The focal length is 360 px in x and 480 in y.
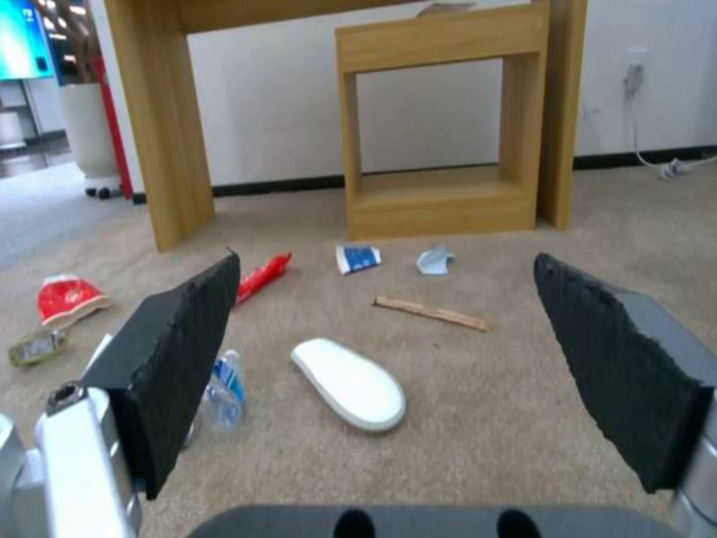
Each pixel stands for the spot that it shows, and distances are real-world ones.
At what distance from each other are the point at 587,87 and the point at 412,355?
1.50m

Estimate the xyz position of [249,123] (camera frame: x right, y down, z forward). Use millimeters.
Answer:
(-543, -548, 1781)

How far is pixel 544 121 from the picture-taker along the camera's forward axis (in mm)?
1143

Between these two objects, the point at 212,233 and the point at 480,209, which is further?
the point at 212,233

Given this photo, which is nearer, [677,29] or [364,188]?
[364,188]

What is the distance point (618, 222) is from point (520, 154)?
13.18 inches

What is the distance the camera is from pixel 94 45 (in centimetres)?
207.9

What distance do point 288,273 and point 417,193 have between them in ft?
1.55

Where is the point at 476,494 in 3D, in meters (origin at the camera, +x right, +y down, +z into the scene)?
(0.148, 0.210, 0.449)

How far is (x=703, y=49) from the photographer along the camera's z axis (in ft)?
4.92

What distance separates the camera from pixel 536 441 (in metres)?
0.50

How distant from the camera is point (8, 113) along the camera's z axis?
5301 millimetres

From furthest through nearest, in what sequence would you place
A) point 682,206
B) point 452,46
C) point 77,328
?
1. point 682,206
2. point 452,46
3. point 77,328

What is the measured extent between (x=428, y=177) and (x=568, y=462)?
102.1 centimetres

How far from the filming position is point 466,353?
66.9 centimetres

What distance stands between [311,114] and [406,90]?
18.24 inches

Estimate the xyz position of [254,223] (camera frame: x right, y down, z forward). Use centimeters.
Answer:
(-42.3, -14.4, 144.9)

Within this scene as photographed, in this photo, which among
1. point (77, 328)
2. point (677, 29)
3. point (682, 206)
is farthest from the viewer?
point (677, 29)

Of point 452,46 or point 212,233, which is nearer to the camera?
point 452,46

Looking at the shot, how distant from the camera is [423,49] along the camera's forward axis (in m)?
1.02

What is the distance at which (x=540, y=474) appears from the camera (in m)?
0.46

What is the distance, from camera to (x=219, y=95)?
176.3cm

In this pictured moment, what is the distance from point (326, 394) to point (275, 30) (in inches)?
59.50
